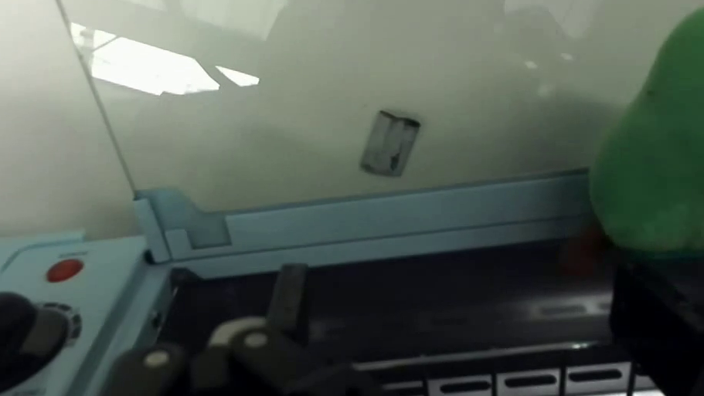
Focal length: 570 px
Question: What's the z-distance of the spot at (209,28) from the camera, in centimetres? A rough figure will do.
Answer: Roughly 21 centimetres.

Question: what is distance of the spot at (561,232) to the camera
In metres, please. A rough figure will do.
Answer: Roughly 0.21 metres.

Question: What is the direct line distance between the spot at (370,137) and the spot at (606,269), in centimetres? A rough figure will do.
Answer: Roughly 10 centimetres.

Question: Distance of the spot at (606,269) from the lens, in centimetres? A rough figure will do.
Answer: Roughly 22 centimetres.

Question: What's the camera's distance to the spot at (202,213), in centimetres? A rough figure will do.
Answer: Roughly 20 centimetres.

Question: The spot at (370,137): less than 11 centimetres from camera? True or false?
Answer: False.

